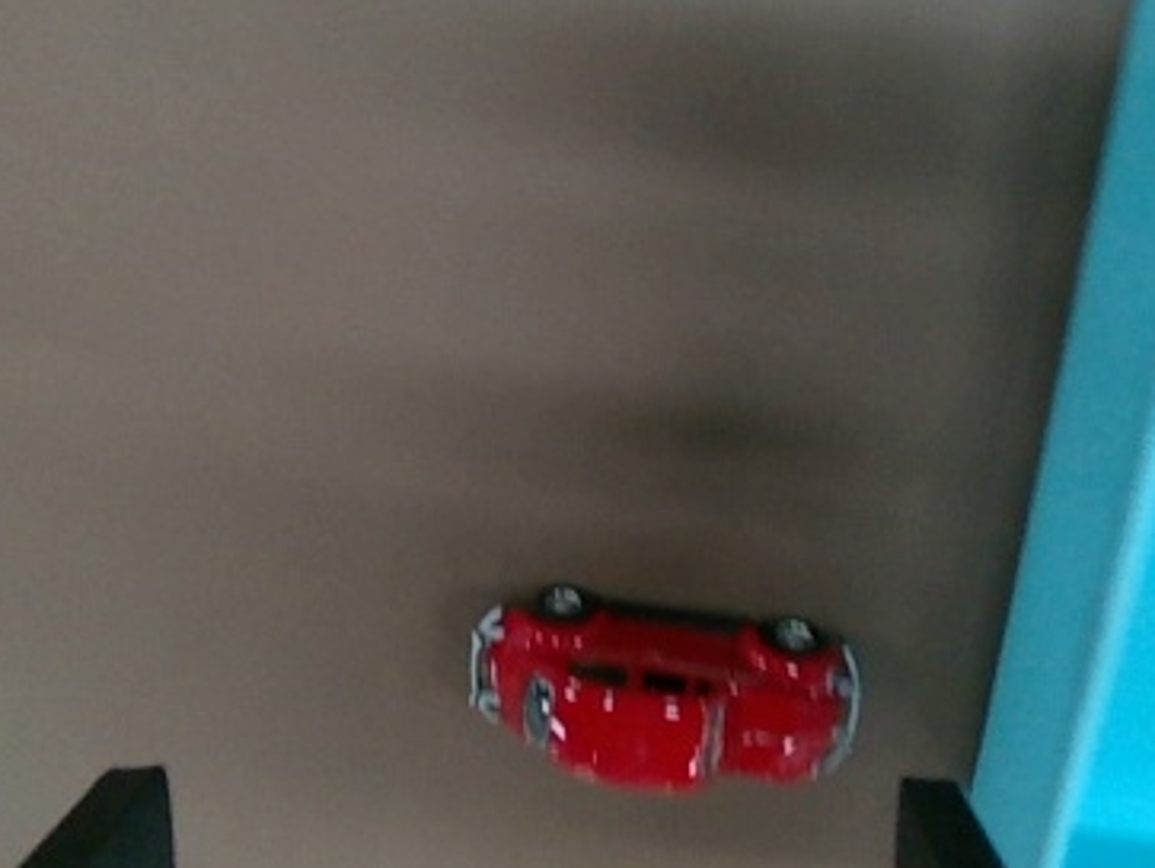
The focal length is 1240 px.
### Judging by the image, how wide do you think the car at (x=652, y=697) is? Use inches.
Approximately 2.0 inches.

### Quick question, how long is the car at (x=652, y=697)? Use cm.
Approximately 11.6 centimetres.

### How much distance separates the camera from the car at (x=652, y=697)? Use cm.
Approximately 34.7 centimetres.

